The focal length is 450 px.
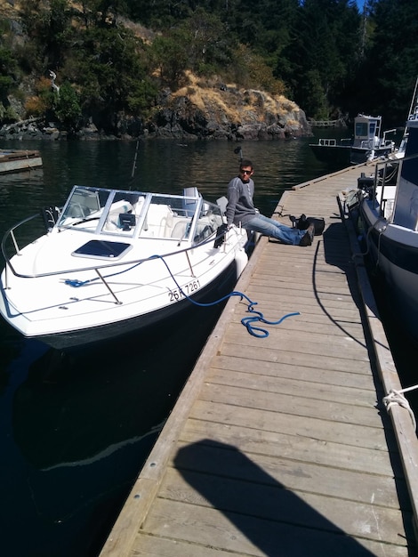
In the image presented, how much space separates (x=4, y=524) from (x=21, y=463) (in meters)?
0.84

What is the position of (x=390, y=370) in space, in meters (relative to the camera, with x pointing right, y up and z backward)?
(2.01, -1.02, -5.00)

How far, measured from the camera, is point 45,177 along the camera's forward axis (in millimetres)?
23000

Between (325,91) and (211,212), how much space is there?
7953 cm

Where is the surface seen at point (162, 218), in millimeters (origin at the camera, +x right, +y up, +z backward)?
(-866, 1114, -8398)

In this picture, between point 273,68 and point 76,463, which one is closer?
point 76,463

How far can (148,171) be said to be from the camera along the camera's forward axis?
2602 cm

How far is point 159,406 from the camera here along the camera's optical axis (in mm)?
6035

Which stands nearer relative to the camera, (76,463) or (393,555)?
(393,555)

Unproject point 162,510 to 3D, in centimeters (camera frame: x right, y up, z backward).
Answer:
(-36, -177, -346)

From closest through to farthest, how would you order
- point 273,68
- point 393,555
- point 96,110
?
point 393,555
point 96,110
point 273,68

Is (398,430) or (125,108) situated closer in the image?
(398,430)

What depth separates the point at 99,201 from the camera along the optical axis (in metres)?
8.80

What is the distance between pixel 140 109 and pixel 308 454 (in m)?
49.5

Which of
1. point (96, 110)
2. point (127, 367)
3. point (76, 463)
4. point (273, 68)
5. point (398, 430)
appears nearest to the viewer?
point (398, 430)

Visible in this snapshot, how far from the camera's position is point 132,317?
6223mm

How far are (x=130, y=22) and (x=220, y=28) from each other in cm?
1164

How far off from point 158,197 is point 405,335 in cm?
494

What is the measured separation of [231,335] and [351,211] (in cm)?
725

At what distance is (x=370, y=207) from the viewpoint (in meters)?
9.43

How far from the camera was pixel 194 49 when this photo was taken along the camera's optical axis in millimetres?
56531

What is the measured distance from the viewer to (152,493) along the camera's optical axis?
351cm

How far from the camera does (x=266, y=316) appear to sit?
6.68 m
